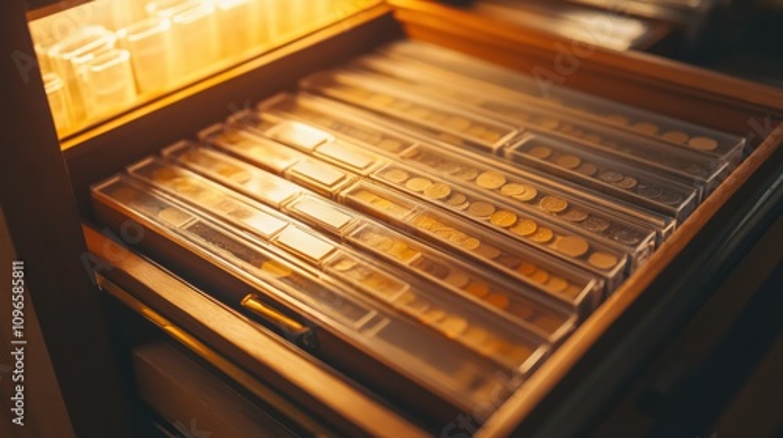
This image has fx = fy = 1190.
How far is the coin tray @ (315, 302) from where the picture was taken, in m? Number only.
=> 0.985
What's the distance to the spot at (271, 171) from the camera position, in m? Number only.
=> 1.156
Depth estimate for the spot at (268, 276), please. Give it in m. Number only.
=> 1.012
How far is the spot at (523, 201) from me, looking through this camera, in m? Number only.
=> 1.104
